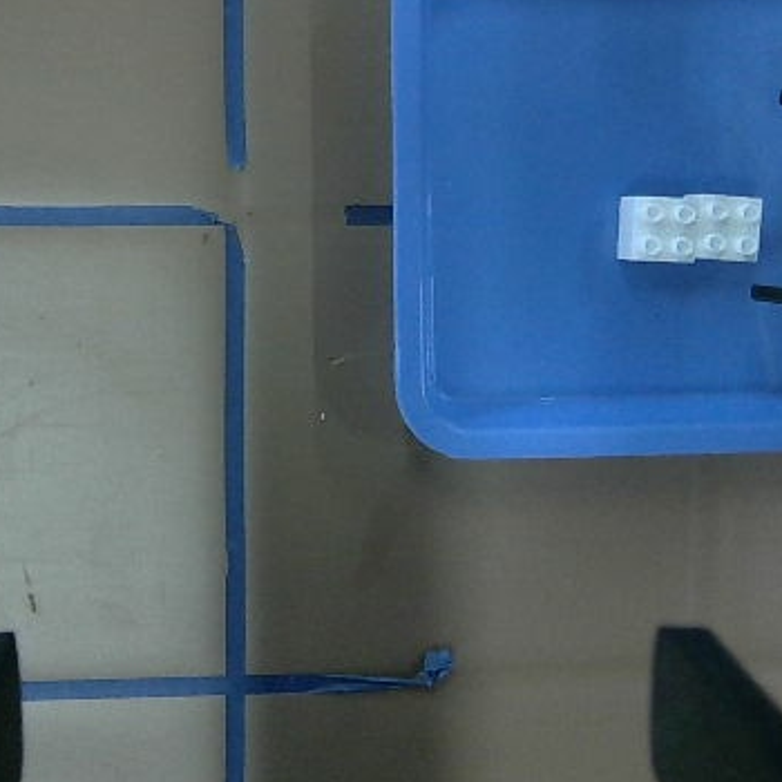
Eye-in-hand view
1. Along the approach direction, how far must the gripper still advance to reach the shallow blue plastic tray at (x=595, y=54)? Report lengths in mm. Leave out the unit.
386
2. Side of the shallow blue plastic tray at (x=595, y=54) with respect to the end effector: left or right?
right
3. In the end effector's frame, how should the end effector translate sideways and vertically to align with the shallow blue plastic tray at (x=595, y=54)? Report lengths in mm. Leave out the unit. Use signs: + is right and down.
155, -125
